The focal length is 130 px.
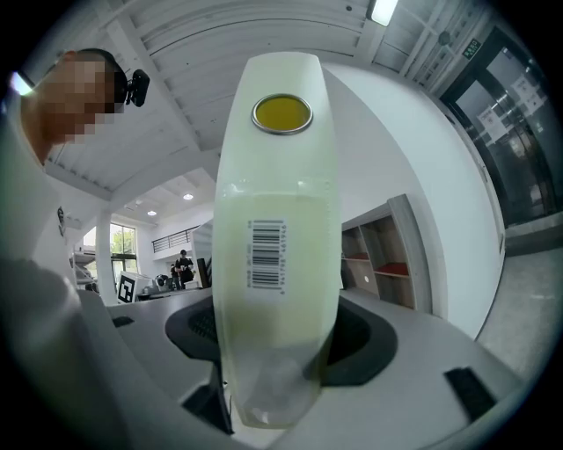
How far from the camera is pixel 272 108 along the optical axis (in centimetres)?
8.5

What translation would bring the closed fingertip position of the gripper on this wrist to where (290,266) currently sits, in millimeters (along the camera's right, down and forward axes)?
(12, -28, -36)

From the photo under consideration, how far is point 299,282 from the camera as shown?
0.228 ft

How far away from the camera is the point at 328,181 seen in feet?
0.259

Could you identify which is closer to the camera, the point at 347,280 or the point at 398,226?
the point at 398,226

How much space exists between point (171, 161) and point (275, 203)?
91.27 inches

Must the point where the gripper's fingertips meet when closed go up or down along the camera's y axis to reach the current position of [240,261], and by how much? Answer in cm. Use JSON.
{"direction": "up", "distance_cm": 3.1}

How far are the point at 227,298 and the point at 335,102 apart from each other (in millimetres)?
1096

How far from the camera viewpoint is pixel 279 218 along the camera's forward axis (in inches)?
2.89

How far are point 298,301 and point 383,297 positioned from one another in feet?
2.983

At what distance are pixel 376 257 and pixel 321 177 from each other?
816mm

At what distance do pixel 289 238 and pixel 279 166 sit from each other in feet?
0.152

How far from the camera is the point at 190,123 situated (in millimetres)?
1196

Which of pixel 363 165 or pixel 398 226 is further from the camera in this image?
pixel 363 165

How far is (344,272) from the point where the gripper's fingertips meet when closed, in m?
1.351

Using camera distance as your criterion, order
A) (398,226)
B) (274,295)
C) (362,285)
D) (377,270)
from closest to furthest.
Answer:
(274,295) → (398,226) → (377,270) → (362,285)

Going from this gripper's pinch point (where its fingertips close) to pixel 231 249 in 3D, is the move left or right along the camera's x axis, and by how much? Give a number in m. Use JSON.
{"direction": "left", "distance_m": 0.021}

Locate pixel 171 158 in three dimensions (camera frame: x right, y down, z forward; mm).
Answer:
(-1600, -913, 1488)

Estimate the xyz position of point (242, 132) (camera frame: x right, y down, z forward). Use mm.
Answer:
(-29, -65, 84)

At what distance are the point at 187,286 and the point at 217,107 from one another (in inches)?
155.33

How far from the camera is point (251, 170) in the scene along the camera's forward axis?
0.081 meters

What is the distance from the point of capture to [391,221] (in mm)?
595

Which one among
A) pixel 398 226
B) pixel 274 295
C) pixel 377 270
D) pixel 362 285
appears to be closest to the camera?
pixel 274 295

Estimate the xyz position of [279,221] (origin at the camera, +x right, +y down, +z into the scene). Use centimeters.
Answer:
(-0.1, 0.0, 7.3)

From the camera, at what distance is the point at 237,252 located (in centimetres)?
7.1

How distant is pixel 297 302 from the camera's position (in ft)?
0.225

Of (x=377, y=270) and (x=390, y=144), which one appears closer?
(x=390, y=144)
